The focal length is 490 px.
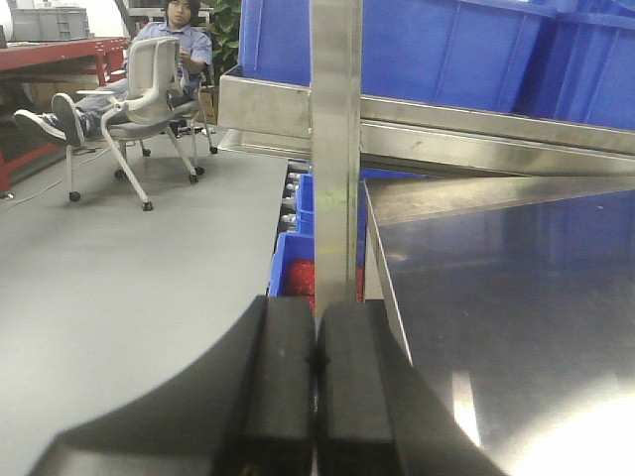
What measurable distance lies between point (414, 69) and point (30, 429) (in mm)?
1545

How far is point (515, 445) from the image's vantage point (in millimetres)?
295

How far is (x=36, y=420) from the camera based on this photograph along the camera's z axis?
1545 millimetres

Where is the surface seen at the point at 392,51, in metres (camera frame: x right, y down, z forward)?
(0.126, -0.242, 0.719)

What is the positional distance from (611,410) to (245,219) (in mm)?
2658

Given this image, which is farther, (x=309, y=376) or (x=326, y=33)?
(x=326, y=33)

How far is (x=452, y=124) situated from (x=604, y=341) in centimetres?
38.3

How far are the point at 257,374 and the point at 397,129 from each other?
0.61 m

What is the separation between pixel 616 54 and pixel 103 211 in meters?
2.91

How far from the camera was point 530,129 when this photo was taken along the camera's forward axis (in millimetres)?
682

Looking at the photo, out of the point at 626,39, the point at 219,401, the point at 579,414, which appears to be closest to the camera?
the point at 219,401

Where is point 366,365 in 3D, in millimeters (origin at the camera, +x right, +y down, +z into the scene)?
(11, 27, 87)

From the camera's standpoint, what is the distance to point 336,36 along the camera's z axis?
2.470 ft

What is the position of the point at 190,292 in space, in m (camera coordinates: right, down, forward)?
(-0.522, 0.340, 2.202)

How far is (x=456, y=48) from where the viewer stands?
722 millimetres

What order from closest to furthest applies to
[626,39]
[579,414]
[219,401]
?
[219,401], [579,414], [626,39]

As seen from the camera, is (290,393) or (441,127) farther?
(441,127)

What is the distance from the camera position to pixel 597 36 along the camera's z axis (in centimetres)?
66.6

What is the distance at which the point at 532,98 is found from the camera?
885mm

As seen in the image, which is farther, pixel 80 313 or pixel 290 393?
pixel 80 313

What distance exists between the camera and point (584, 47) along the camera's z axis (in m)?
0.68

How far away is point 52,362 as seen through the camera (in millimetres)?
1794

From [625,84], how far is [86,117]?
9.276 feet
